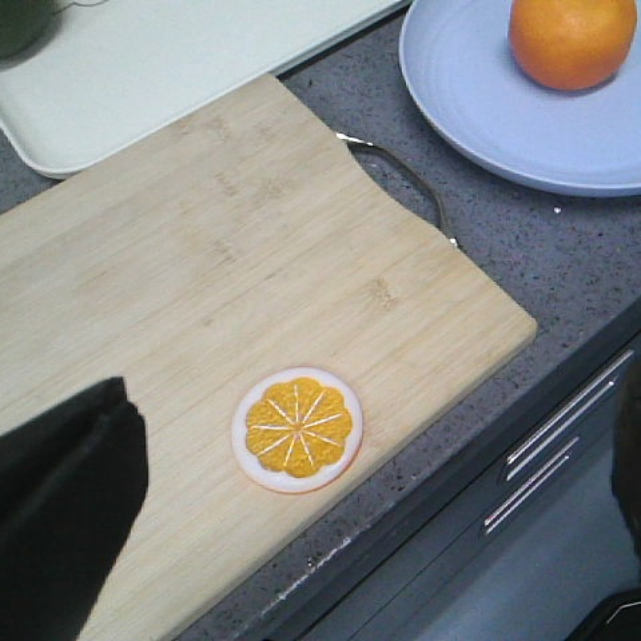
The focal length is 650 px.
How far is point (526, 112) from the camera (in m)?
0.41
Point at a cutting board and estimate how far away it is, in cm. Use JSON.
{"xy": [227, 253], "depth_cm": 34.5}
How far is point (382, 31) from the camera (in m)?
0.46
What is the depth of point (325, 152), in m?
0.38
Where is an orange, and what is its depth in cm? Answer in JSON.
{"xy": [569, 43], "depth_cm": 37.4}
